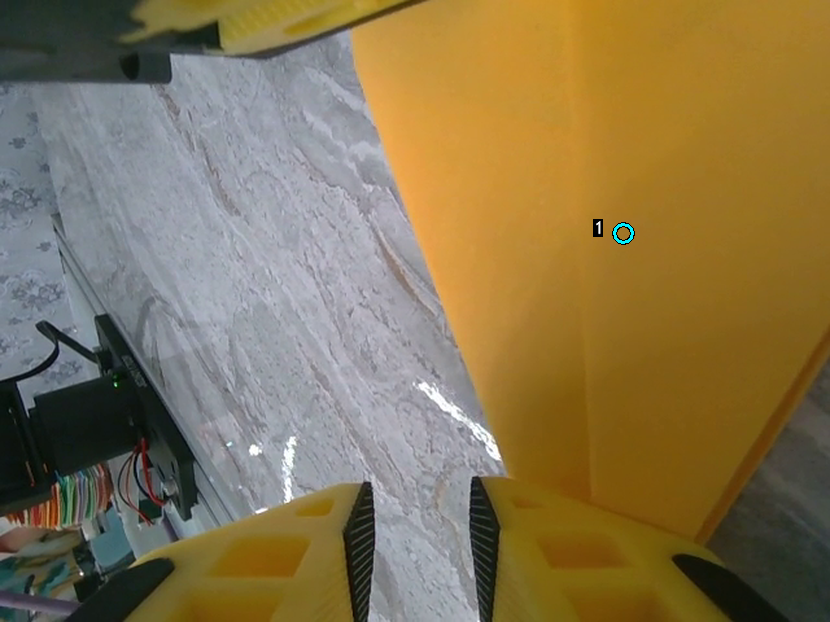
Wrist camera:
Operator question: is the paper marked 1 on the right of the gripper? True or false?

True.

